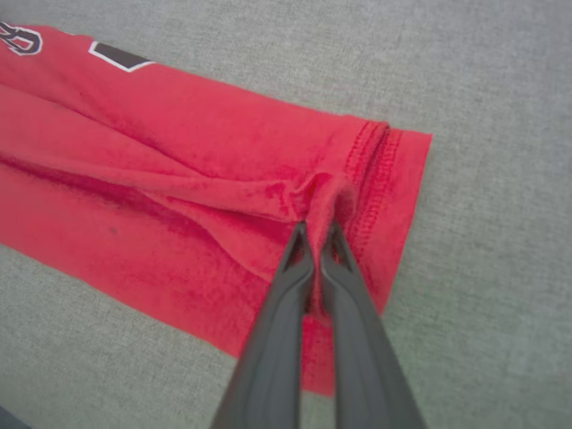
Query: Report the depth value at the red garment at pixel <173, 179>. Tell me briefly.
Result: Maybe 14.0 centimetres.
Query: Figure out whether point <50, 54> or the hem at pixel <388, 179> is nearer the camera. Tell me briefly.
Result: Closer: the hem at pixel <388, 179>
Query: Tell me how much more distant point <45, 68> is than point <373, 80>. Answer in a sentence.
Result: Depth difference is 3.2 centimetres.
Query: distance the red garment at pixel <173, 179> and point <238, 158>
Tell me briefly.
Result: Approximately 3.1 centimetres.
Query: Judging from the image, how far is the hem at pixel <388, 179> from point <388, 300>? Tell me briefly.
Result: Approximately 5.1 centimetres.
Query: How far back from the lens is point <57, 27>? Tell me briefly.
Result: Depth: 20.5 centimetres.
